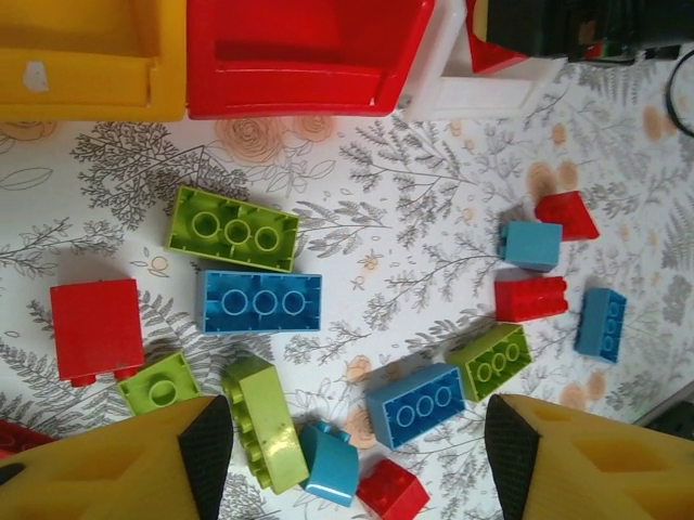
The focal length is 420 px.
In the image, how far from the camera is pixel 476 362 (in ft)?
0.993

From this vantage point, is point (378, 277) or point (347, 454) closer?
point (347, 454)

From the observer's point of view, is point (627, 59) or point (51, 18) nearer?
point (51, 18)

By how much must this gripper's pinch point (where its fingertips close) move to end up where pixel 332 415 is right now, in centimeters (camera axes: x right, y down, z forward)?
(-1.3, 6.2, 16.9)

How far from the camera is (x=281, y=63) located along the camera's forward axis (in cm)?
20.6

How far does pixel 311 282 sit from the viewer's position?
0.777 feet

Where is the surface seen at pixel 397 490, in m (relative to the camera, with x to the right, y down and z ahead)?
(0.028, 0.138, 0.252)

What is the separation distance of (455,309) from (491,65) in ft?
0.547

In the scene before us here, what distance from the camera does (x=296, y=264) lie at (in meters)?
0.254

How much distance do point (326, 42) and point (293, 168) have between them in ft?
0.277

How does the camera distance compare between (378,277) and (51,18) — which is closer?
(51,18)

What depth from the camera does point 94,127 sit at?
0.204m

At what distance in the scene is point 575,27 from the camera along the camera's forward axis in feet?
0.676

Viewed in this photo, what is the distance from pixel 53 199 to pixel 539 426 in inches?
8.59

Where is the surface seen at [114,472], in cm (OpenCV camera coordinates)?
(-4.0, 3.6, 7.1)

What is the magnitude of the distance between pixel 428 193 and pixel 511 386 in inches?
6.78

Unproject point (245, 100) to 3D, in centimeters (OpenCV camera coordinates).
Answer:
(-5.2, -7.9, 20.7)

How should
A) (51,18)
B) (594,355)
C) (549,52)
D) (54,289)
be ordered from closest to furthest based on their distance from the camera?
(54,289)
(51,18)
(549,52)
(594,355)

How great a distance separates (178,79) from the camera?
0.609ft

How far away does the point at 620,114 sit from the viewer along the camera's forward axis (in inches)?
17.31

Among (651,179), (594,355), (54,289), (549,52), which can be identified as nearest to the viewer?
(54,289)

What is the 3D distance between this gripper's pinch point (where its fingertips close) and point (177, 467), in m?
0.040

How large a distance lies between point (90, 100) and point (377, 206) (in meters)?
0.170

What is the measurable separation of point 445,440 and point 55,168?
292mm

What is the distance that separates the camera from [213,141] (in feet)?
0.761

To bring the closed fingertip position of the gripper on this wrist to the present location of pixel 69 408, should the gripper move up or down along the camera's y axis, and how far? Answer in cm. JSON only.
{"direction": "down", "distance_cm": 3.5}

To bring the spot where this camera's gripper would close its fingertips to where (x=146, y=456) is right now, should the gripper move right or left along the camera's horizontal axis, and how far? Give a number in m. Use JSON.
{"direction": "left", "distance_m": 0.034}
